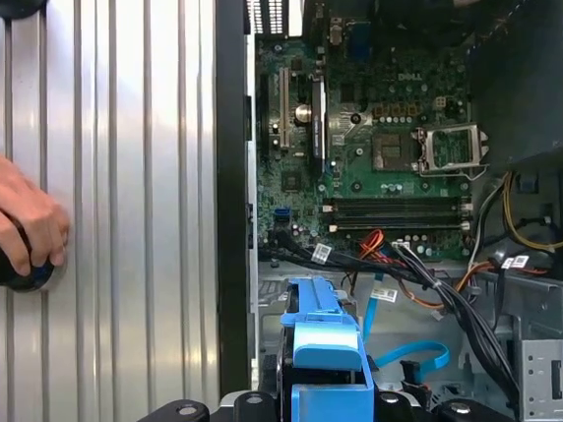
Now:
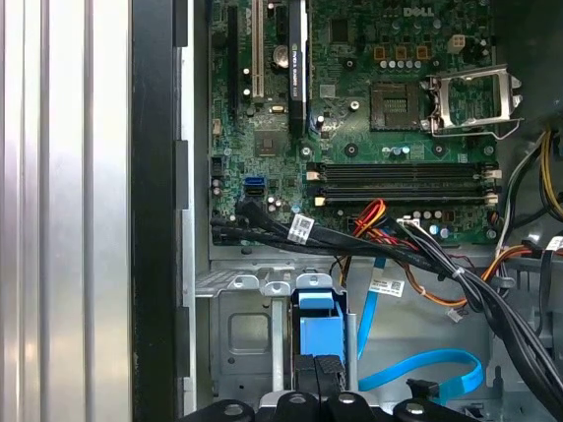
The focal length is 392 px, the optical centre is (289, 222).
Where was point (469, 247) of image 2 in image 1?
[448, 262]
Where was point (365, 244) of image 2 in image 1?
[368, 264]
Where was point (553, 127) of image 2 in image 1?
[513, 169]
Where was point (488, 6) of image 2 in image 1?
[464, 72]
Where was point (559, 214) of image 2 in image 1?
[515, 238]
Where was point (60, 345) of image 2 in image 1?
[127, 339]
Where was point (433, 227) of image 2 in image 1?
[420, 247]
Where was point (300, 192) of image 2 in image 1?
[317, 219]
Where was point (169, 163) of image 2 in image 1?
[242, 220]
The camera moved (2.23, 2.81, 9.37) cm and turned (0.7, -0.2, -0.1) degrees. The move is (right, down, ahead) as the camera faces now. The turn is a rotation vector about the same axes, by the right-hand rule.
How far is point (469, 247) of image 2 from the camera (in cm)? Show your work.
Same point in image 1: (448, 262)
Lens distortion: small
Without the rotation = (448, 262) rotated by (-0.7, 0.2, 0.1) degrees = (450, 267)
Shift in y = 267 - 247 = 20 px
Pixels from centre = 267 - 222 = 45 px
Depth = (focal length * move down - pixels from centre * move ahead) / shift = (392 * 2.81 - 45 * 9.37) / 20 = (1101.52 - 421.65) / 20 = 679.87 / 20 = 34.0 cm
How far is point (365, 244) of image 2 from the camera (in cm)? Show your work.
Same point in image 1: (368, 264)
Lens distortion: small
Without the rotation = (368, 264) rotated by (-0.7, 0.2, 0.1) degrees = (369, 269)
Shift in y = 269 - 244 = 25 px
Pixels from centre = 269 - 222 = 47 px
Depth = (focal length * move down - pixels from centre * move ahead) / shift = (392 * 2.81 - 47 * 9.37) / 25 = (1101.52 - 440.39) / 25 = 661.13 / 25 = 26.4 cm
